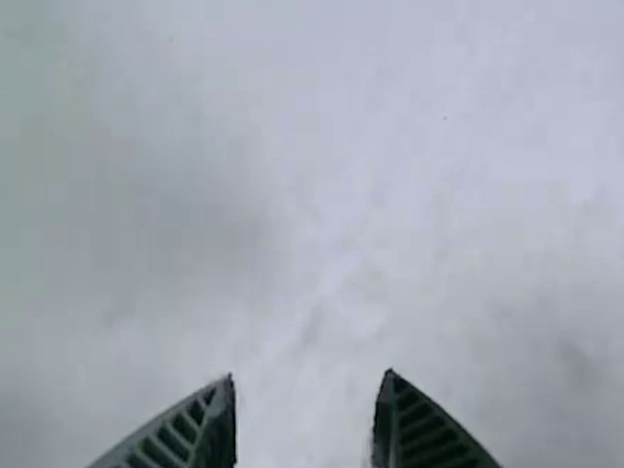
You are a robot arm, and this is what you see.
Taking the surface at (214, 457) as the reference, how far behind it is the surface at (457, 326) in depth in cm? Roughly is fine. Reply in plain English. 8 cm, approximately.
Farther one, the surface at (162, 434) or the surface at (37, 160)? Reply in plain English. The farther one is the surface at (37, 160).
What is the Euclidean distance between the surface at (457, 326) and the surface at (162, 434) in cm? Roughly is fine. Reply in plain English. ~10 cm
